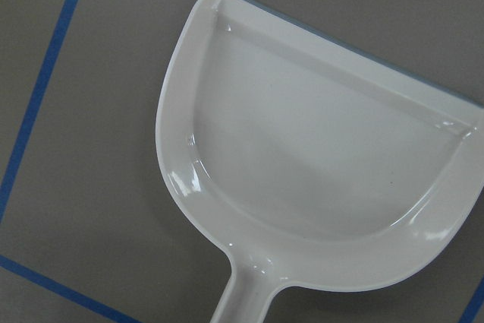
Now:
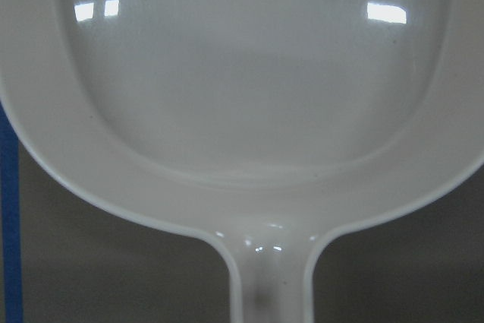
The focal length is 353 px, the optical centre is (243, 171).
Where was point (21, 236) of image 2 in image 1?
[77, 2]
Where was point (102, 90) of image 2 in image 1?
out of view
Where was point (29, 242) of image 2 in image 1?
[80, 8]
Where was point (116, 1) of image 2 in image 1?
out of view
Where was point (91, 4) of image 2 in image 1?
out of view
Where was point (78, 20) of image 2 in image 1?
out of view
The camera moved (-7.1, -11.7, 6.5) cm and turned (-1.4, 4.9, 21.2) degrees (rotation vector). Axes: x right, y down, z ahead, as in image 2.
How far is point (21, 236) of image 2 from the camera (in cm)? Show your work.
Same point in image 1: (77, 2)
Lens distortion: small
With the camera's turn undone = (77, 2) rotated by (1.4, -4.9, -21.2) degrees = (-19, 64)
Shift in y = 64 - 236 = -172 px
Pixels from centre = 64 - 171 = -107 px
Depth = (focal length × move down - pixels from centre × move ahead) / shift = (353 × (-11.7) - (-107) × 6.5) / (-172) = (-4130.1 - (-695.5)) / (-172) = -3434.6 / (-172) = 20.0 cm
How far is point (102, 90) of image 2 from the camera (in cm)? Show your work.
Same point in image 1: out of view, so can't triangulate
Estimated depth ≈ 17.8 cm
